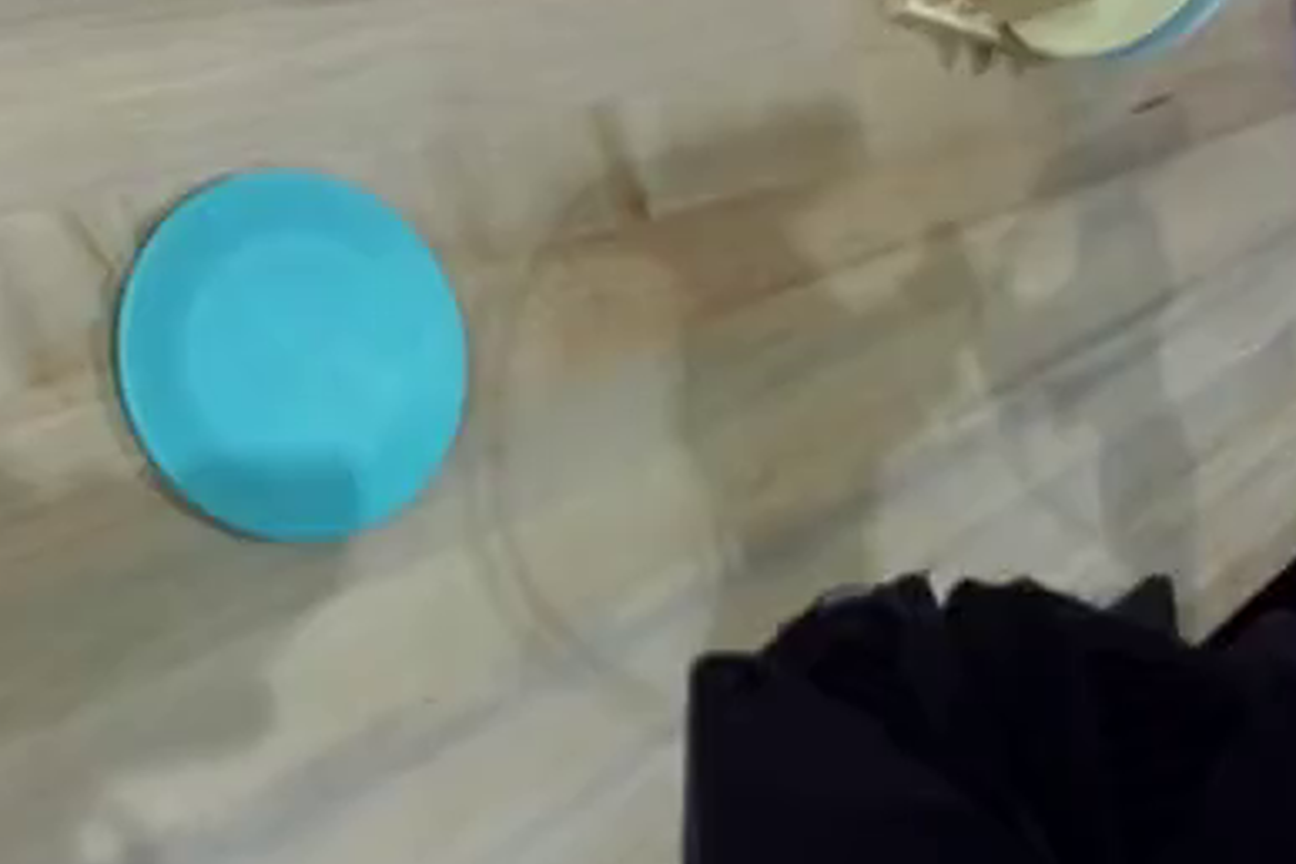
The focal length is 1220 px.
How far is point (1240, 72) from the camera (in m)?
0.800
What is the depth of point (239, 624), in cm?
38.2
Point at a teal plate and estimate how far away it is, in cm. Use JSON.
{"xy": [293, 339], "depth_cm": 38.6}
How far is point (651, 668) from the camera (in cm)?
49.6
